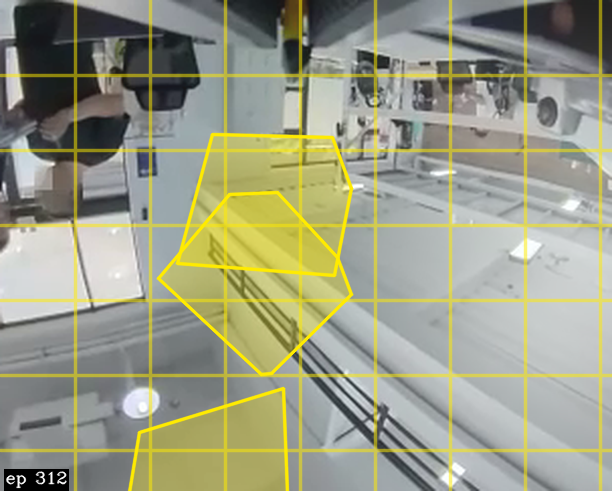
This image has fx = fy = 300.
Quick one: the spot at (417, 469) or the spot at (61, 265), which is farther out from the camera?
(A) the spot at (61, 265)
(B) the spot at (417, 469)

(A)

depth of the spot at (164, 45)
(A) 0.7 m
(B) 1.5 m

(B)

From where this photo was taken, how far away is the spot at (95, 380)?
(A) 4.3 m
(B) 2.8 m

(A)

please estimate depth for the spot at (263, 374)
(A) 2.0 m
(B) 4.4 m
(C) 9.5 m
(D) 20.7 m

(B)

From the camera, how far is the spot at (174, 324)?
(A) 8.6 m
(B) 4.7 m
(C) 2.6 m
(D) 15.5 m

(B)

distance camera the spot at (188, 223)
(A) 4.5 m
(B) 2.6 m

(A)

